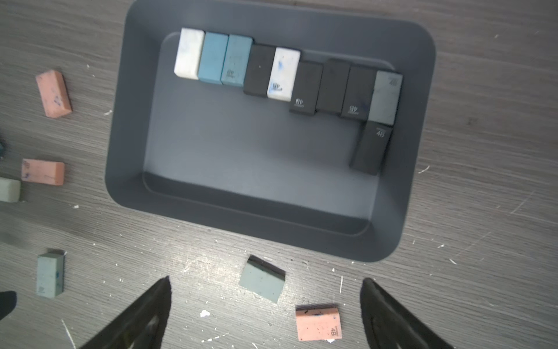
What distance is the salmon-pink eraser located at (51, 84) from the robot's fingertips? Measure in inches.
12.7 inches away.
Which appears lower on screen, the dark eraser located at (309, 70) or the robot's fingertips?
In the frame, the robot's fingertips appear lower than the dark eraser located at (309, 70).
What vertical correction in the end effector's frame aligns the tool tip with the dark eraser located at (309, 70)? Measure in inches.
It's 3.5 inches up in the gripper's frame.
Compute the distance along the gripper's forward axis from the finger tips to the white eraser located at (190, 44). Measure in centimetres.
17.1 centimetres more.
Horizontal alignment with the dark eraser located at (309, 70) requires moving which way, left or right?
Right for the dark eraser located at (309, 70).
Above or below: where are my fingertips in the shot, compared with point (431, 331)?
In the shot, the fingertips are above point (431, 331).
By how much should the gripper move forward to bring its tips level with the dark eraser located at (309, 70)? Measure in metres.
About 0.149 metres along the axis.
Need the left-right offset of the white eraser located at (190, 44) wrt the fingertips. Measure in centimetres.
Estimate: 8.3 centimetres to the left.
